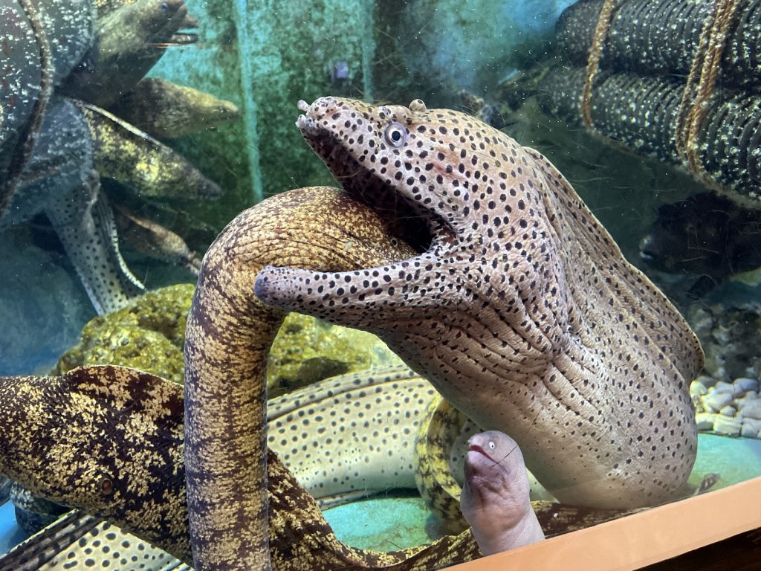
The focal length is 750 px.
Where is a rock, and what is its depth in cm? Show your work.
Position in the image: (166, 339)
Edge pixels: (82, 336), (398, 360)
Size in the image = √((398 − 82)² + (360 − 336)²) = 317 px
Real size ≈ 40.0 cm
Distance = focal length × real size ÷ size in the image = 750 × 40.0 ÷ 317 = 94.6 cm
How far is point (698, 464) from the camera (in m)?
0.990
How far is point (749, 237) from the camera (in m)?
0.947
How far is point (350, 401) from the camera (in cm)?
112.1
